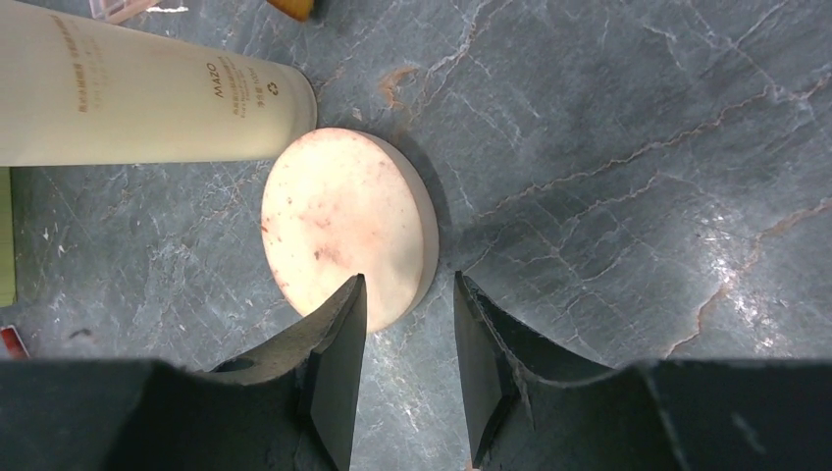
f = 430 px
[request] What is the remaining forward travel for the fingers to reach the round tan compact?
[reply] 33mm
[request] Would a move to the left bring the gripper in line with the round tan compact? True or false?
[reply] true
